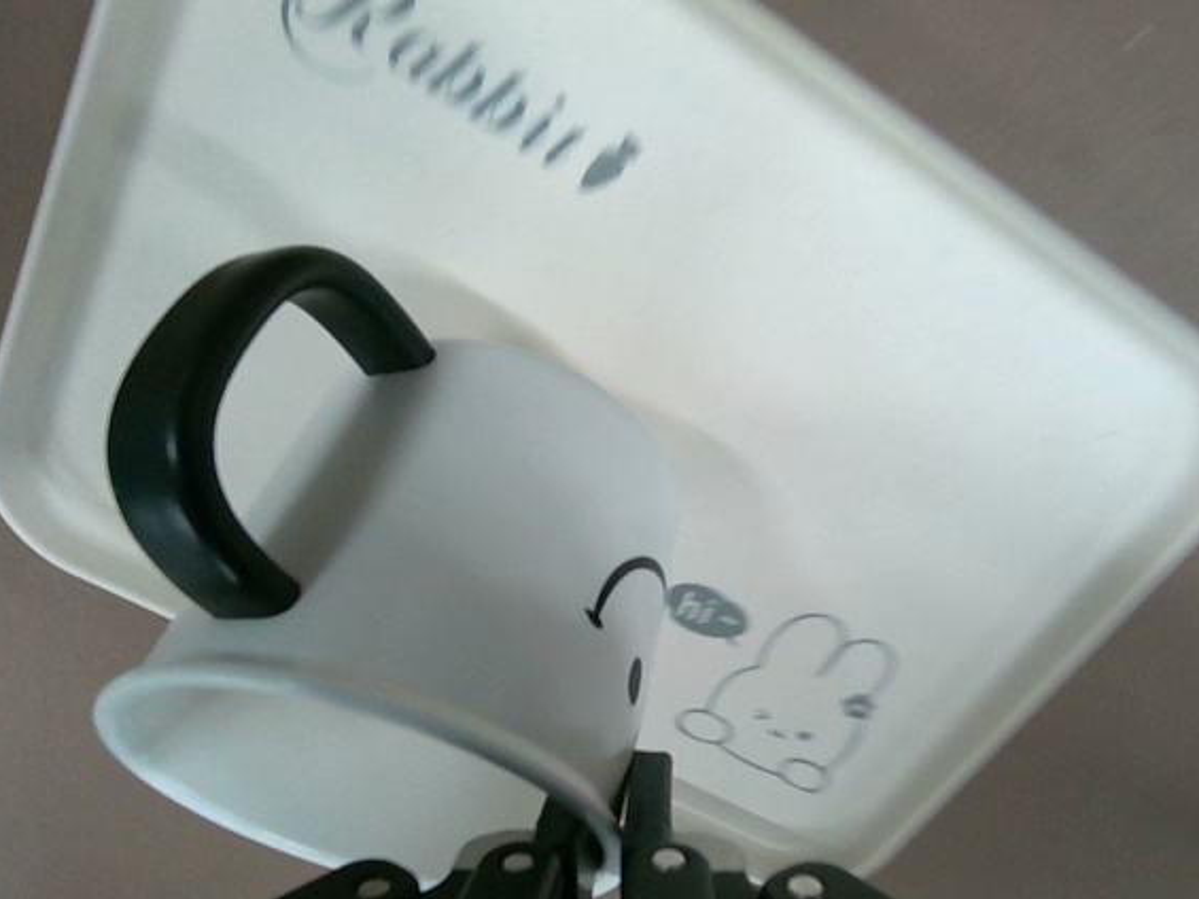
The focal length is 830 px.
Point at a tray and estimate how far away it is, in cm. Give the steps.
Pixel: (947, 444)
Opposite edges: (59, 136), (1132, 605)
Span in pixels = sqrt((1132 - 59)**2 + (605 - 136)**2) = 1171 px
True span ~ 31.7 cm
Depth = focal length * true span / span in pixels = 830 * 31.7 / 1171 = 22.5 cm
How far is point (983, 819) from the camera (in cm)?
28.7
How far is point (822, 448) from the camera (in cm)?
23.0
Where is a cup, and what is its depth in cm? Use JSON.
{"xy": [376, 688], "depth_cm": 11.3}
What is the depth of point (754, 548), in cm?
24.3
